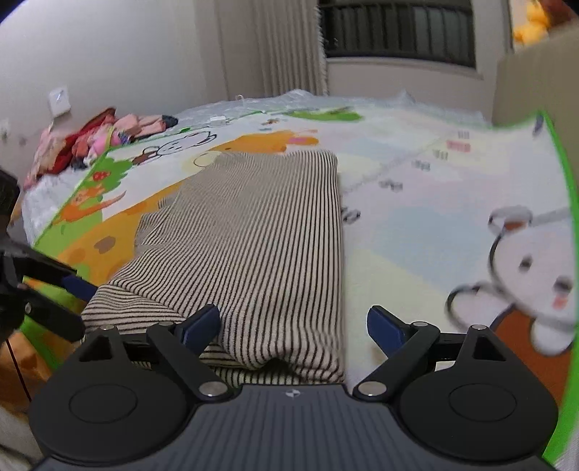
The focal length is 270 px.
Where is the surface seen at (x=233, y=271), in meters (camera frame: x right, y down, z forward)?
(-0.041, 0.017, 0.183)

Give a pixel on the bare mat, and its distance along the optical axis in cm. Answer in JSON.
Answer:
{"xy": [416, 235], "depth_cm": 24.4}

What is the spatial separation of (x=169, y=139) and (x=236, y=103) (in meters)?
0.754

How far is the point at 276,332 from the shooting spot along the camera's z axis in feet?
0.466

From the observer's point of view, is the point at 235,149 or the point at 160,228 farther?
the point at 235,149

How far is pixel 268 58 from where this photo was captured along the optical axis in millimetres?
2008

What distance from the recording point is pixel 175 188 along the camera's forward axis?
39.5 centimetres

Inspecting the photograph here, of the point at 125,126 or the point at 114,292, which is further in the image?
the point at 125,126

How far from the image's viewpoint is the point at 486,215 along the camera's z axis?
10.11 inches

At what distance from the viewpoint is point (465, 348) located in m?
0.068

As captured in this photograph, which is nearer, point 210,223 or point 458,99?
point 210,223

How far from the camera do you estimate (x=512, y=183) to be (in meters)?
0.297

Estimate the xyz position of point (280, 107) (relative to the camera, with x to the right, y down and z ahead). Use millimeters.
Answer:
(-47, -552, 977)

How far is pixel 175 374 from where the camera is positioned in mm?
61

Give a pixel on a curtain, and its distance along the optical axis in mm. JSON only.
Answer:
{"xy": [282, 47], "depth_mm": 1887}

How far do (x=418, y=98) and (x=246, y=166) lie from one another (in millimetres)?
1989

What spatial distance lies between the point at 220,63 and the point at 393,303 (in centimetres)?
232.1

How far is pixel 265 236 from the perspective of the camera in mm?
216

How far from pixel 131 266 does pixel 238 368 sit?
120 mm
